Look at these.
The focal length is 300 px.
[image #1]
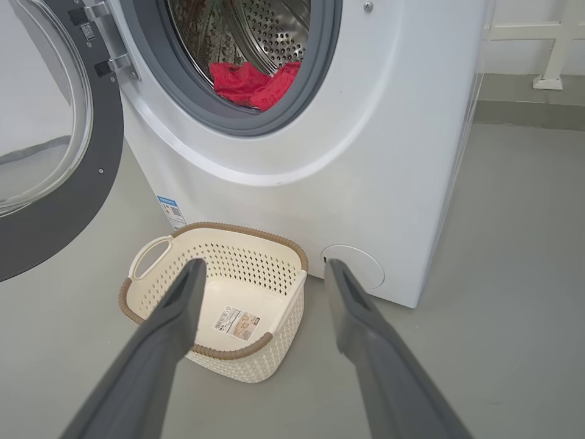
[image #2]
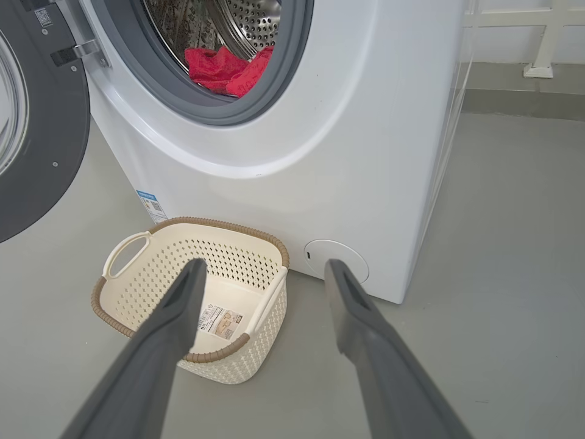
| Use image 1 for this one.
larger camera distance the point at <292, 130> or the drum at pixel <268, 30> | The drum at pixel <268, 30> |
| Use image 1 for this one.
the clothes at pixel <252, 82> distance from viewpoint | 46.7cm |
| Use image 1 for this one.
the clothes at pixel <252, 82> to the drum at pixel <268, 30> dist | 19.0cm |
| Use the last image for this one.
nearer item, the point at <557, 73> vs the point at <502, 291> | The point at <502, 291> |
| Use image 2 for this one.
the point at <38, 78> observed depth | 35.4cm |
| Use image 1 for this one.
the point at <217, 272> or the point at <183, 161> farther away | The point at <217, 272> |
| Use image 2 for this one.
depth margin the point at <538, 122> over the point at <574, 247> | 27.0cm |
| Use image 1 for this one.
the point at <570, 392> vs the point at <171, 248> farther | The point at <171, 248> |
